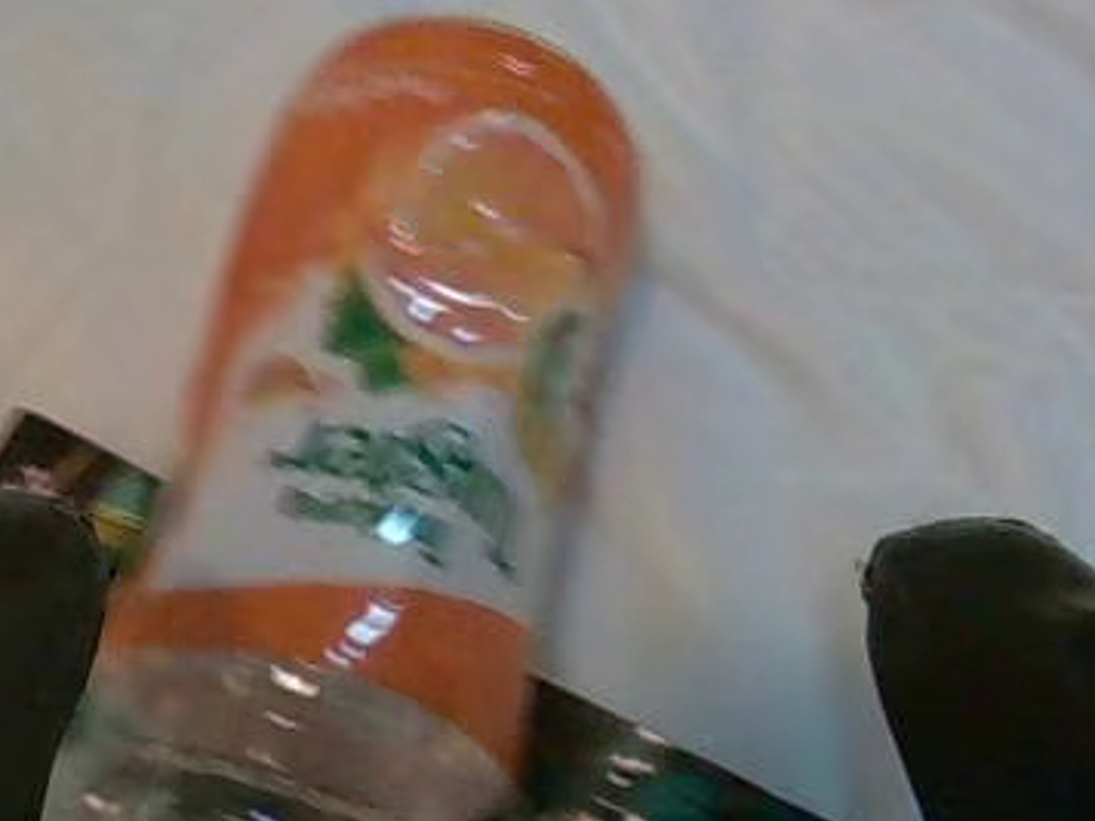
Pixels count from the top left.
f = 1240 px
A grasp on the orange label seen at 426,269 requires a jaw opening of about 5.3 centimetres.
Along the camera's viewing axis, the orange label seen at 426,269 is 16.1 centimetres out.
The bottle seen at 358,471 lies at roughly 15.2 centimetres from the camera.
